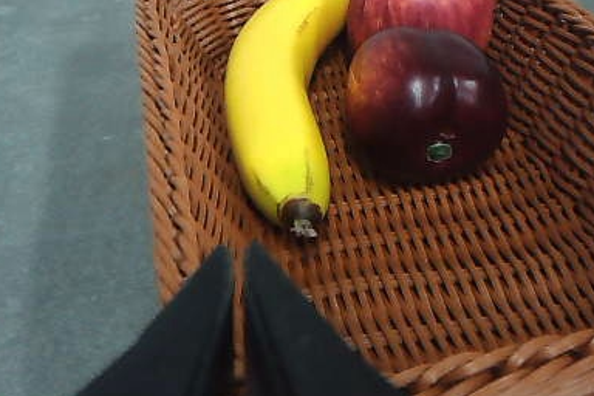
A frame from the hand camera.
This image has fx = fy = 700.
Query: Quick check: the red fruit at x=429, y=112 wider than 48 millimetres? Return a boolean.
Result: true
